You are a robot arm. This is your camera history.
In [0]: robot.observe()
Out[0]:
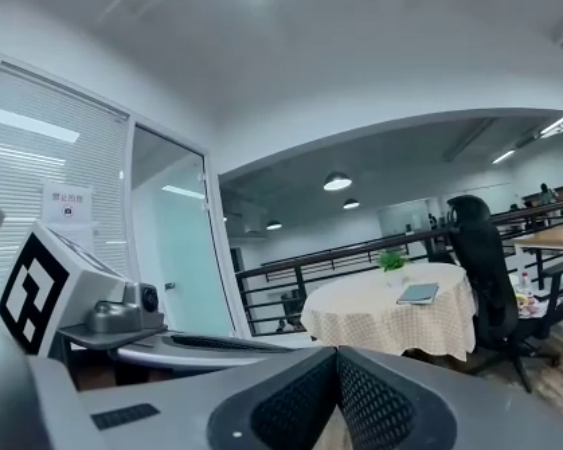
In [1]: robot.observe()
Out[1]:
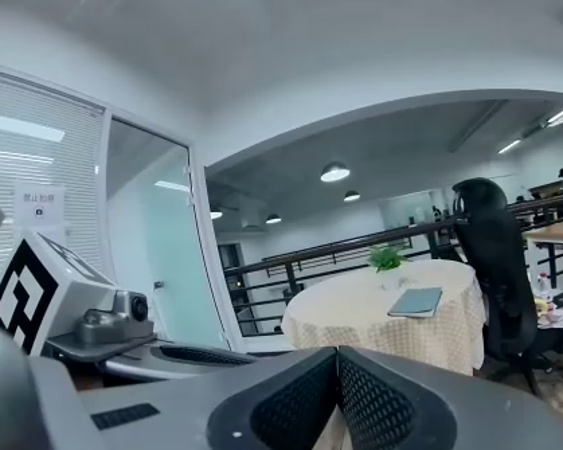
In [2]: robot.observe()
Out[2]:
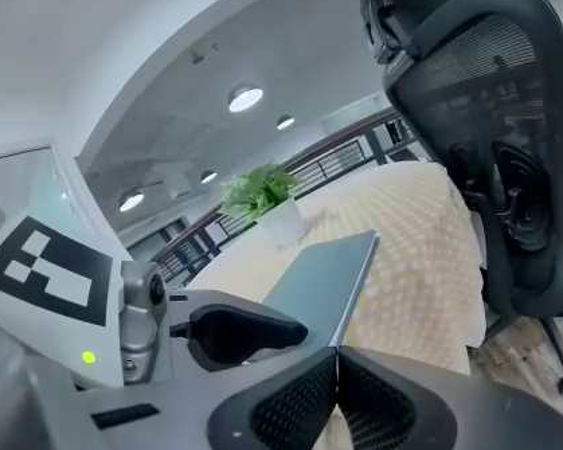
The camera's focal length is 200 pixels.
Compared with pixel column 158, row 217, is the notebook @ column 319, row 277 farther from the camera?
No.

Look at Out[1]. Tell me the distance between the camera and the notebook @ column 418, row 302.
52 cm.

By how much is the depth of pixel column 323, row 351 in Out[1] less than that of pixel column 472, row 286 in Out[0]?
63 cm.

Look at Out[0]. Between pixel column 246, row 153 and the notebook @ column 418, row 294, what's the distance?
220 cm.

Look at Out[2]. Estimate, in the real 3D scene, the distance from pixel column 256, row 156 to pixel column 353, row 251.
559 cm.

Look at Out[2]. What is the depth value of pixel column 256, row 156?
547 cm.

